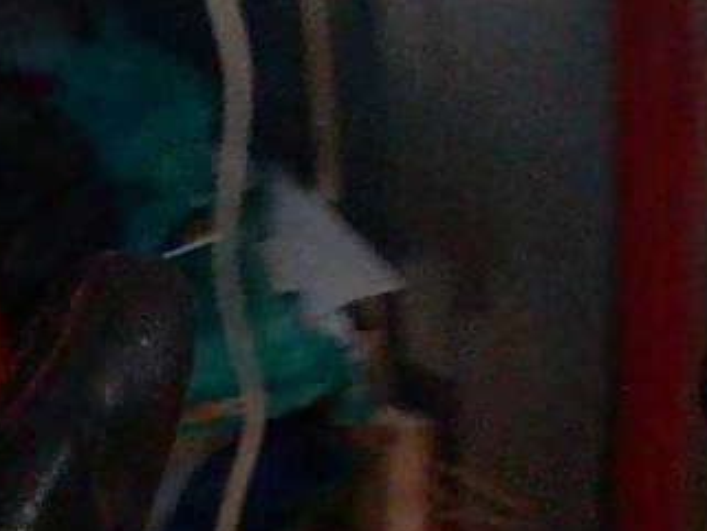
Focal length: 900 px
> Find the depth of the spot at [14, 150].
The picture puts the spot at [14, 150] at a depth of 533 mm.
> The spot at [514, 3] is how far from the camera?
The spot at [514, 3] has a depth from the camera of 591 mm.
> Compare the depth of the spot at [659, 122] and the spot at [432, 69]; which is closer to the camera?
Looking at the spot at [659, 122] and the spot at [432, 69], what sits nearer the lens is the spot at [659, 122].
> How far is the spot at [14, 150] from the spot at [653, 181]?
The distance of the spot at [14, 150] from the spot at [653, 181] is about 416 mm.
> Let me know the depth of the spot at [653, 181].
The depth at the spot at [653, 181] is 217 mm.
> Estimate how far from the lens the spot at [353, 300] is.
The depth of the spot at [353, 300] is 618 mm.
